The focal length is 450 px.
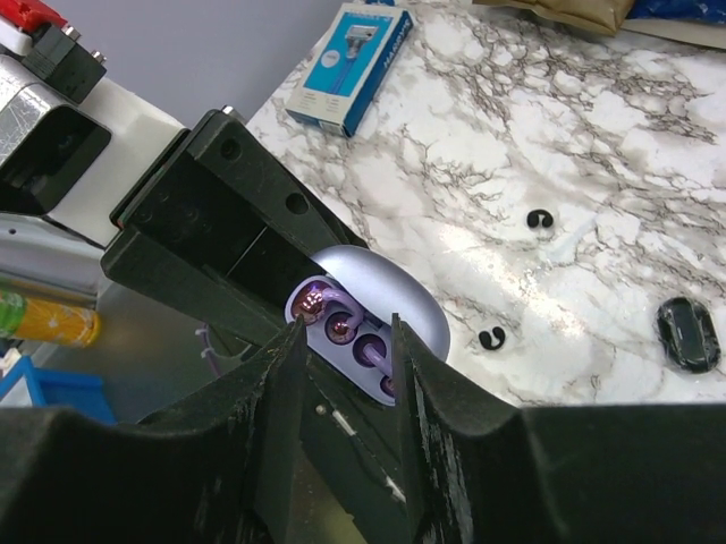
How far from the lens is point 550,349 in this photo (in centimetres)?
44.0

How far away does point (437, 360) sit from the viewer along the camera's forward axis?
0.11 meters

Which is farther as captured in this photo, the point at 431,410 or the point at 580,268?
the point at 580,268

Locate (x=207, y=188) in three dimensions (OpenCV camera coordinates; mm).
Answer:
(-67, -36, 187)

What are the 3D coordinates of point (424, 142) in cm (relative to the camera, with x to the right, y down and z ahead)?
(7.6, -17.0, 57.2)

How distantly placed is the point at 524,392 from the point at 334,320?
323mm

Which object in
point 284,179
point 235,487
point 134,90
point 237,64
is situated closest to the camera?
point 235,487

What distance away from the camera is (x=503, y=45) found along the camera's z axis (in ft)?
1.85

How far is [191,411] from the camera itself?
79mm

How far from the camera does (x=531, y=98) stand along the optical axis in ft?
1.73

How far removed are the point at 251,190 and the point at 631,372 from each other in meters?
0.39

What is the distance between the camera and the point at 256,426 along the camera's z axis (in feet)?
0.28

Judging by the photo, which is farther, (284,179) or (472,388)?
(284,179)

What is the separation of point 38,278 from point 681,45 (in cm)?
92.0

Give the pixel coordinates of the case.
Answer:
(391, 283)

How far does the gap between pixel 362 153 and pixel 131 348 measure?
18.16 inches

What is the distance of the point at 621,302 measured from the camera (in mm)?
426

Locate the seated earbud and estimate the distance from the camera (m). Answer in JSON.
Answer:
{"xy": [307, 303], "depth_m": 0.180}

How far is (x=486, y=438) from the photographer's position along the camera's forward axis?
0.140 feet
